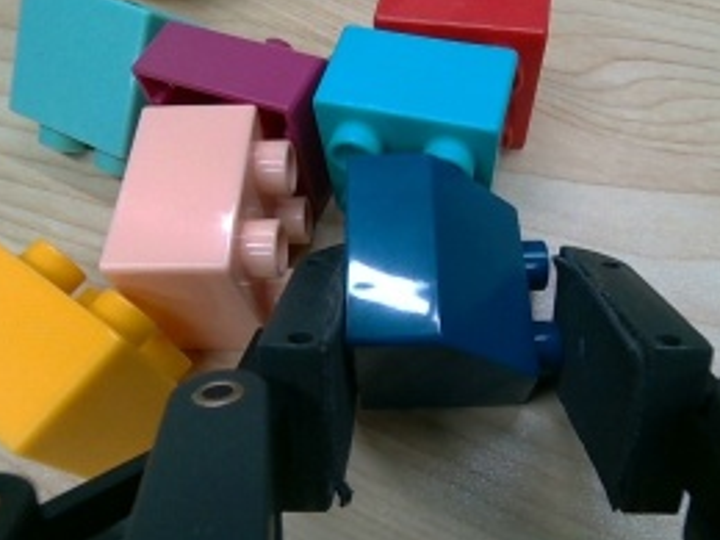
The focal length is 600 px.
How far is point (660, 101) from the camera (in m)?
0.139
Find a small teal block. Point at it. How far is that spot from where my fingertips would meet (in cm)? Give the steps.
Where the fingertips would meet: at (455, 323), depth ≈ 11.2 cm
Small teal block: at (416, 90), depth ≈ 9.9 cm
Forward = object depth - fingertip depth = 9.9 - 11.2 = -1.3 cm
Right of the fingertips ≈ -0.7 cm
Down from the fingertips ≈ -3.9 cm
Total distance = √(forward² + right² + down²) = √((-1.3)² + (-0.7)² + (-3.9)²) = 4.2 cm
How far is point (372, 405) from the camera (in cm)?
10.4
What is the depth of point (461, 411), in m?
0.106
